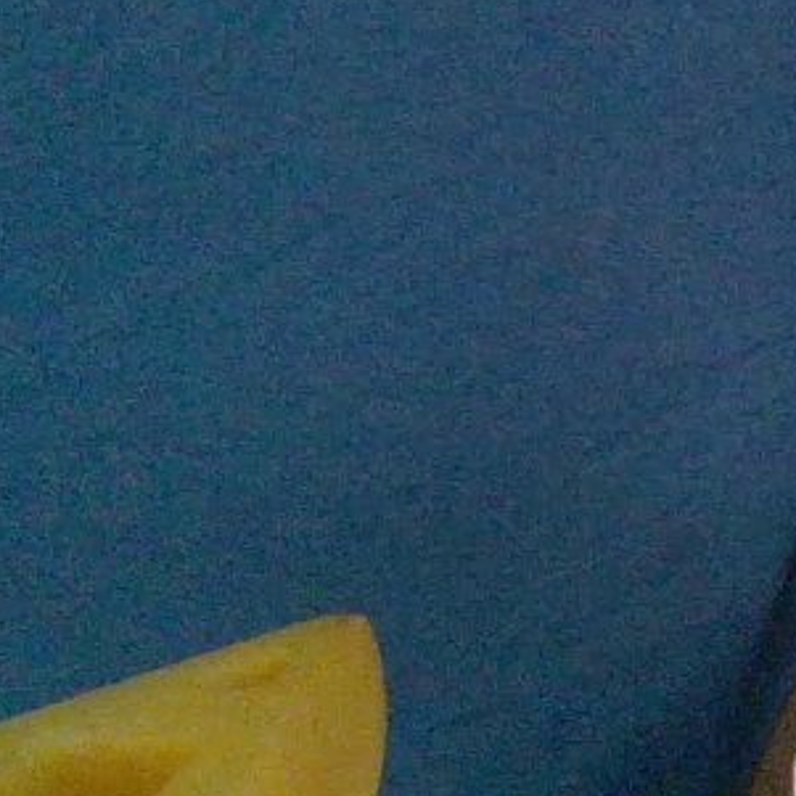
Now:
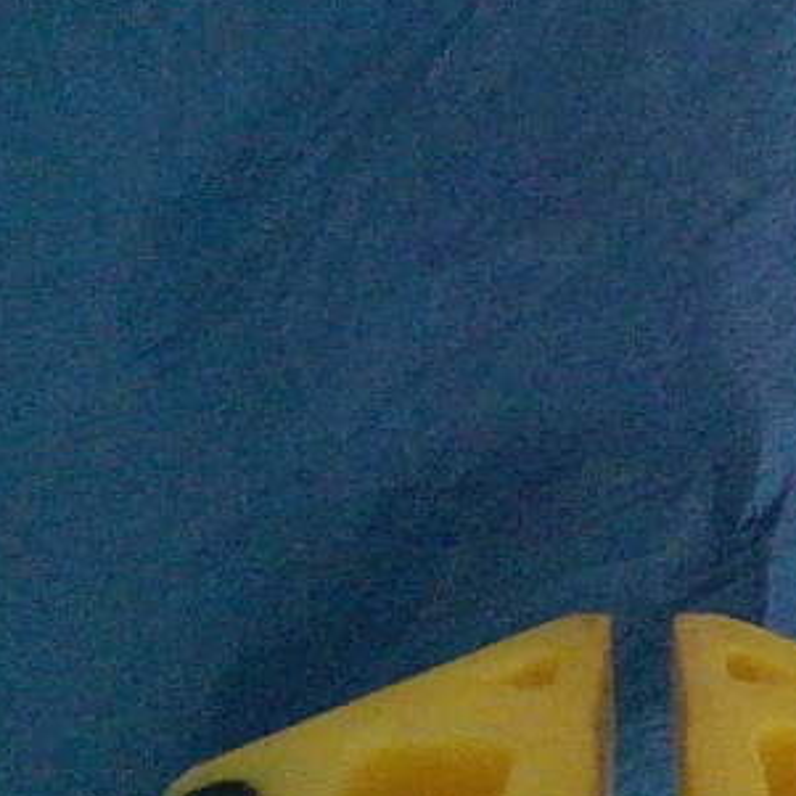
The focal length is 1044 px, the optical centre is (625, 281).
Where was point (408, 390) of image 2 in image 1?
[615, 245]
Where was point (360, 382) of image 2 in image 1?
[563, 224]
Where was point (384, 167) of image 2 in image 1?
out of view
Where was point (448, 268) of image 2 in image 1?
[688, 107]
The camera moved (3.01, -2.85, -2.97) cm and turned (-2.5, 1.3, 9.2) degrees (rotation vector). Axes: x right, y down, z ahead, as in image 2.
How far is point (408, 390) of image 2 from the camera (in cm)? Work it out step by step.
Match in image 1: (615, 245)
Lens distortion: small
Without the rotation = (615, 245) rotated by (2.5, -1.3, -9.2) degrees = (582, 203)
Disparity in y = 203 - 390 = -187 px
Pixels from centre = 203 - 281 = -78 px
Depth = (focal length * move down - pixels from centre * move ahead) / disparity = (1044 * (-2.85) - (-78) * (-2.97)) / (-187) = (-2975.4 - 231.66) / (-187) = -3207.06 / (-187) = 17.2 cm
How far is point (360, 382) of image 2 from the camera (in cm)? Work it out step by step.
Match in image 1: (563, 224)
Lens distortion: small
Without the rotation = (563, 224) rotated by (2.5, -1.3, -9.2) degrees = (527, 191)
Disparity in y = 191 - 382 = -191 px
Pixels from centre = 191 - 281 = -90 px
Depth = (focal length * move down - pixels from centre * move ahead) / disparity = (1044 * (-2.85) - (-90) * (-2.97)) / (-191) = (-2975.4 - 267.3) / (-191) = -3242.7 / (-191) = 17.0 cm
